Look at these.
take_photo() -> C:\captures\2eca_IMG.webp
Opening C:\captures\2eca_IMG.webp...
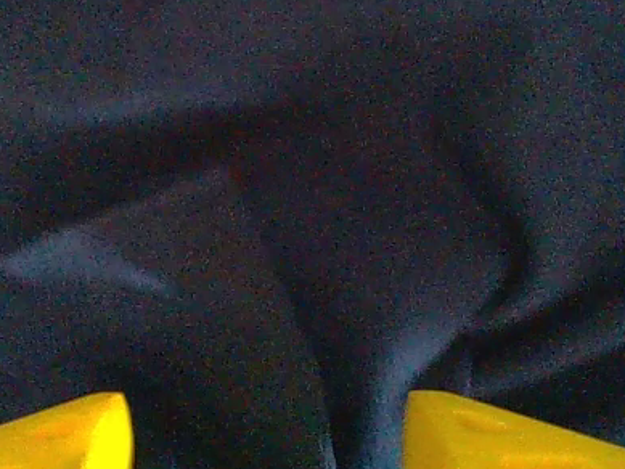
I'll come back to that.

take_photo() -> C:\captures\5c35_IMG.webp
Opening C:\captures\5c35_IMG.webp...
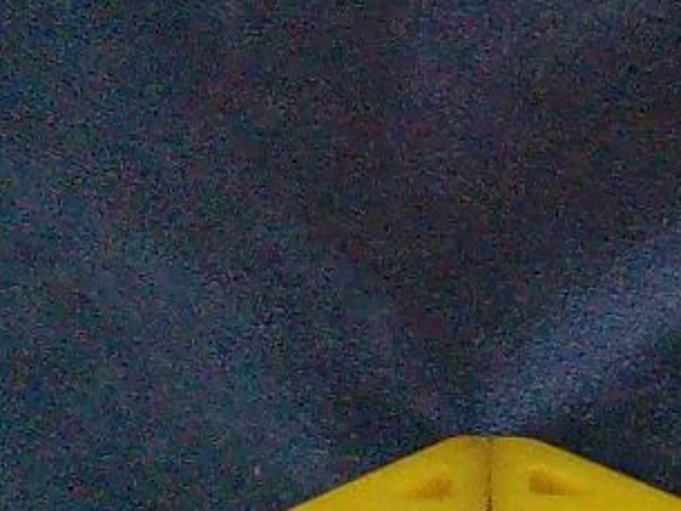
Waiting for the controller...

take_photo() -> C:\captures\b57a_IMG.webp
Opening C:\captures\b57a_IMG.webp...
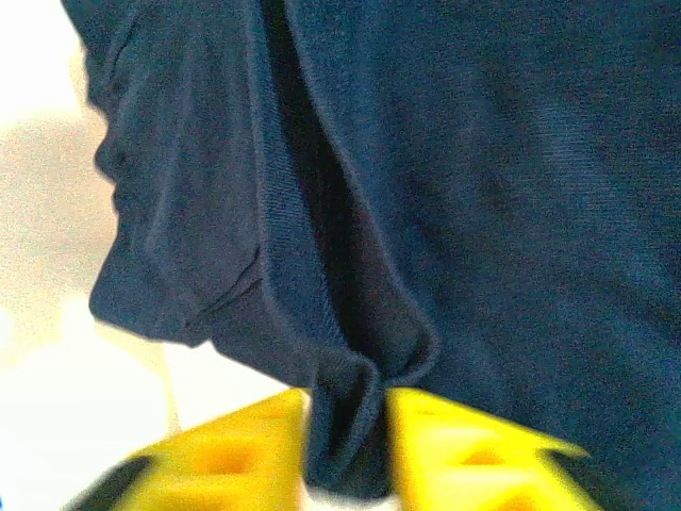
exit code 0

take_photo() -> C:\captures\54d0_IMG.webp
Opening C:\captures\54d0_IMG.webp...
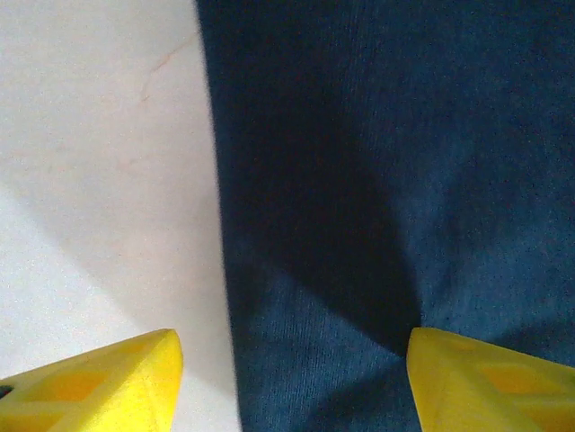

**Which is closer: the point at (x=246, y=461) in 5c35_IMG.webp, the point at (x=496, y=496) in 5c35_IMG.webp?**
point at (x=496, y=496) in 5c35_IMG.webp

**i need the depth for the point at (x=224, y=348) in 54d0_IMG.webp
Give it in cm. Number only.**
14.0

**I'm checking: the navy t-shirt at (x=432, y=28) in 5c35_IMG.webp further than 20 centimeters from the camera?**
No

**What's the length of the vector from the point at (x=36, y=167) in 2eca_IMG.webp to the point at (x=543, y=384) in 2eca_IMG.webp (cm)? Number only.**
11.9

